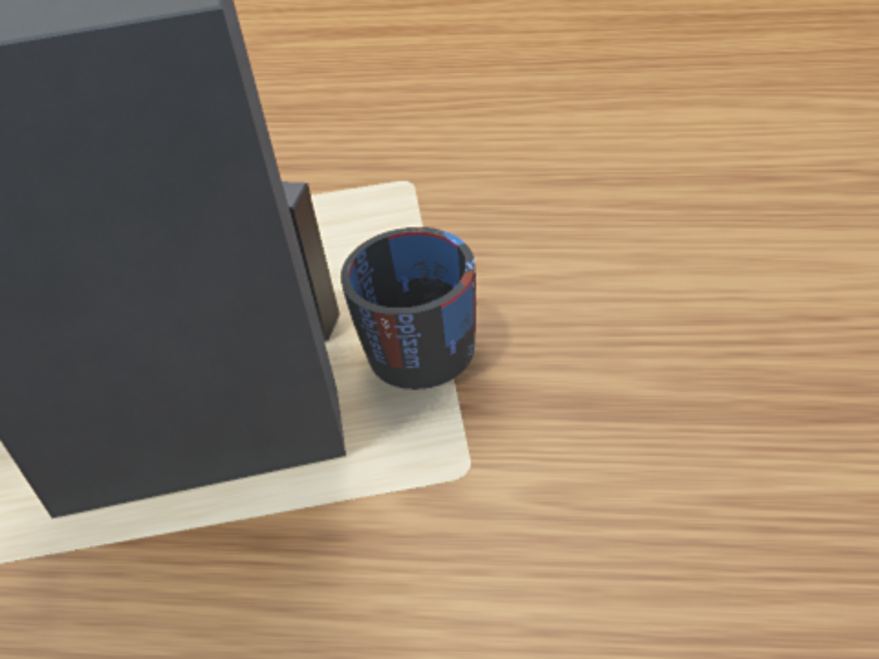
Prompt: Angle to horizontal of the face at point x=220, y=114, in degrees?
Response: 90

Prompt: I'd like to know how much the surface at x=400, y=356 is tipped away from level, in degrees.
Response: 84

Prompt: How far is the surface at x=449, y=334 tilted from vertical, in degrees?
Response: 4

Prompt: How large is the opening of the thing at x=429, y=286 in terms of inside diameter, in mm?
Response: 51

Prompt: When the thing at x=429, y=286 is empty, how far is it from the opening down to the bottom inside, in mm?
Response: 44

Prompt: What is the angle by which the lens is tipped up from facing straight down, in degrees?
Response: 47

